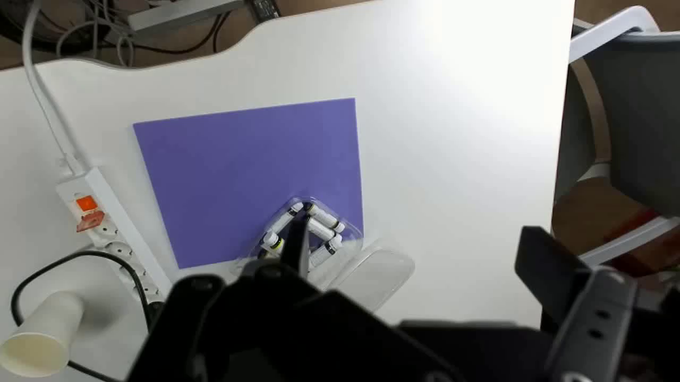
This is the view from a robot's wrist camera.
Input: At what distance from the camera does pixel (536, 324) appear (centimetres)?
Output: 93.7 centimetres
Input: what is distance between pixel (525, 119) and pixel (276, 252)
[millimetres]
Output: 486 millimetres
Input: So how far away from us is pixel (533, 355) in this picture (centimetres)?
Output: 8.6 centimetres
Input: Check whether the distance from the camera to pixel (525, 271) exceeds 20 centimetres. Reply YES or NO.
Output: NO
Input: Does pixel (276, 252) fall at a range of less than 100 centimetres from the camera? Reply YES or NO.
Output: YES
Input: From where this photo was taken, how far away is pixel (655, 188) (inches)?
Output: 36.8 inches
